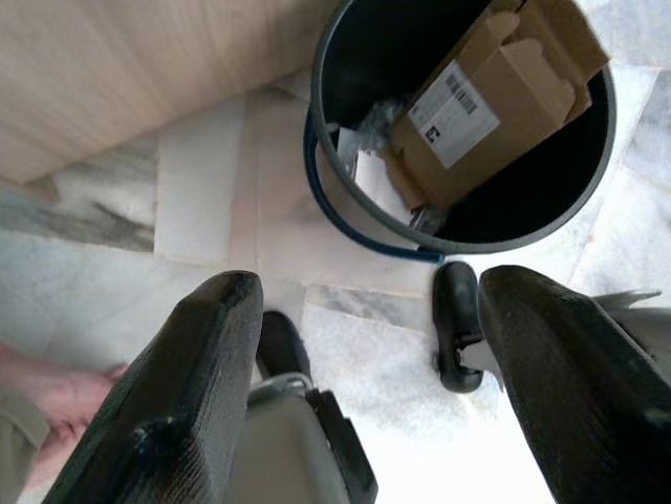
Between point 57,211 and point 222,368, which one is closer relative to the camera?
point 222,368

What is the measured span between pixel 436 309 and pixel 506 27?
37.9 centimetres

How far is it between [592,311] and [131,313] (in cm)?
64.3

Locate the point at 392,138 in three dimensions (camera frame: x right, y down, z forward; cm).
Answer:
(7.4, -15.4, 58.8)

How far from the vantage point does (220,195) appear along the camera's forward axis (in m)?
0.635

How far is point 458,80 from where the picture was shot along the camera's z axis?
471 millimetres

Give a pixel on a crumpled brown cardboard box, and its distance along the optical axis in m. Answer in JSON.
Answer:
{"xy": [493, 100], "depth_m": 0.451}

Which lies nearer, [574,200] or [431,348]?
[574,200]

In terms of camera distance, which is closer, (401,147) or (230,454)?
(230,454)

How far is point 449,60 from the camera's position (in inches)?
18.84

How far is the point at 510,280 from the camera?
91mm

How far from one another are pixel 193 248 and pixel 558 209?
18.78 inches

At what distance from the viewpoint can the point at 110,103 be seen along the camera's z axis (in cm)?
44.0

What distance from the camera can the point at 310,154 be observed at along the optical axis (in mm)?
452

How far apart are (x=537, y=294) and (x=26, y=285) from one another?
2.326 feet

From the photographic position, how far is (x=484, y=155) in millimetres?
488

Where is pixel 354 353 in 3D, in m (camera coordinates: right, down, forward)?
(0.024, 0.151, 0.630)

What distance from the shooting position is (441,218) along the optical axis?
0.592 metres
